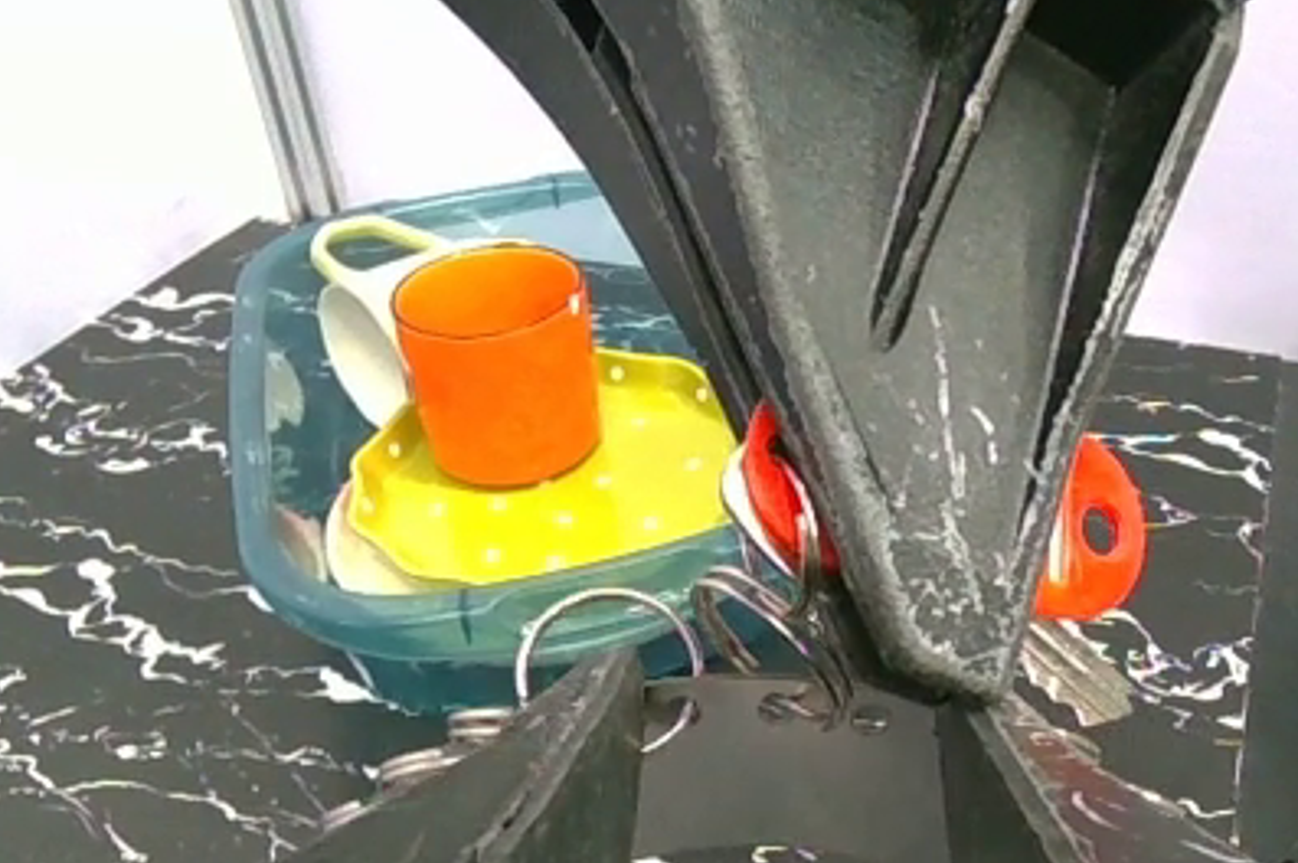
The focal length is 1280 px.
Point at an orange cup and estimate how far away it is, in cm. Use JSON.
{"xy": [492, 426], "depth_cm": 57.5}
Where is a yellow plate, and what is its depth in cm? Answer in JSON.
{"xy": [645, 491], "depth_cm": 59.6}
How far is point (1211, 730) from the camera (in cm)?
50.0
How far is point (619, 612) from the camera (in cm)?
46.4
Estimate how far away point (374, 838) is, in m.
0.091
